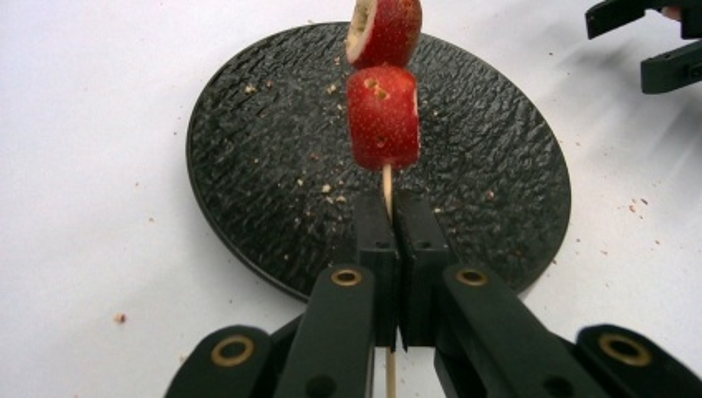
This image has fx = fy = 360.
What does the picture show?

A black gripper holding a wooden skewer with red food pieces over a dark round plate on a white surface.

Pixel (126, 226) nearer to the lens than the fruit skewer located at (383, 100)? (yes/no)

No.

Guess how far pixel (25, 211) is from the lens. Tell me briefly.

Depth: 7in.

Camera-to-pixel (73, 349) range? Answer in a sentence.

I'd estimate 6in.

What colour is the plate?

Black

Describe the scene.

A black gripper holds a thin wooden skewer with red pieces of food on it above a round, textured black plate. Crumbs are scattered on the plate and the white surface around it. Part of another black gripper shows at the top right.

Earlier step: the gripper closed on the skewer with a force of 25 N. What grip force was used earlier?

25 N

